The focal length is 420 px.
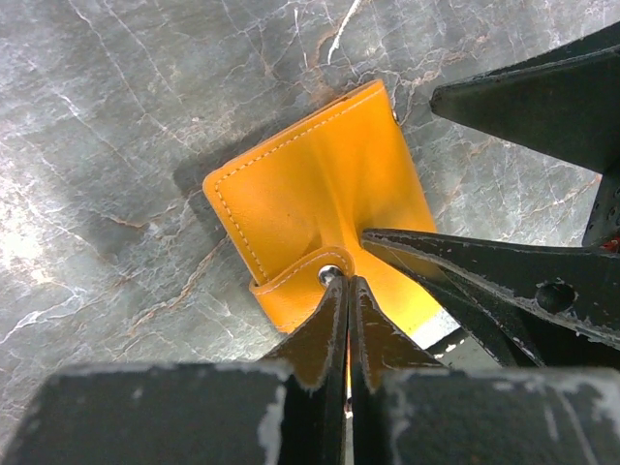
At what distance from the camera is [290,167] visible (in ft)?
0.467

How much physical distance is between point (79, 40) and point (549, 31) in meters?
0.213

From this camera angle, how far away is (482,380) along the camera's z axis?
3.1cm

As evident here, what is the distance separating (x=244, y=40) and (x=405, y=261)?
0.305 ft

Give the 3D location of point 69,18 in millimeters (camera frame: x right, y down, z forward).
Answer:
(-66, -59, 123)

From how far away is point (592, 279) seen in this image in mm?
87

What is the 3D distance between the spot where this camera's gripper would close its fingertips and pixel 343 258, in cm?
1.1

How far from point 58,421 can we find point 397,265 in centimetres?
13.0

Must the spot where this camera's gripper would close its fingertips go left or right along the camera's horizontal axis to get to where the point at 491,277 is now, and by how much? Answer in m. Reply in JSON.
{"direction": "right", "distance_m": 0.035}

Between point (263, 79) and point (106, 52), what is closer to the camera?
point (106, 52)

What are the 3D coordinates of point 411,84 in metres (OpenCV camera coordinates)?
(0.044, -0.063, 0.176)

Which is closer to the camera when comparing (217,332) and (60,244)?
(60,244)

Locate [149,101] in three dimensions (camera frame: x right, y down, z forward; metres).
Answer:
(-0.049, -0.041, 0.136)

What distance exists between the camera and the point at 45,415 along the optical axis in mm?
34

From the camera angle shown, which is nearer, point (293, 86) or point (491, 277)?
point (491, 277)

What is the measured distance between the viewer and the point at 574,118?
0.146 m

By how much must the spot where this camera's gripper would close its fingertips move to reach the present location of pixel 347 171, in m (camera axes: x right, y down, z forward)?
(0.000, -0.041, 0.005)

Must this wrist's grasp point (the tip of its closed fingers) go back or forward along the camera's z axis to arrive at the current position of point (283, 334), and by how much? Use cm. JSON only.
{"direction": "forward", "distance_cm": 2.7}

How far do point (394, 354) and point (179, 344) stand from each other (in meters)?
0.101

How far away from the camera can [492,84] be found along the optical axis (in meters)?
0.152

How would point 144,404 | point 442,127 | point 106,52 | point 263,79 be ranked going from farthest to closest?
point 442,127 > point 263,79 > point 106,52 > point 144,404

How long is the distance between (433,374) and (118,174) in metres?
0.129

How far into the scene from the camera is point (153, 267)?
148mm

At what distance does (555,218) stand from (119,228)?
0.767 feet

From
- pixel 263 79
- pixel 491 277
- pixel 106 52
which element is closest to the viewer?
pixel 491 277

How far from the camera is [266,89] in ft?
0.494

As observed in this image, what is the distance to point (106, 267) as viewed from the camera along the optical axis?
0.141 meters
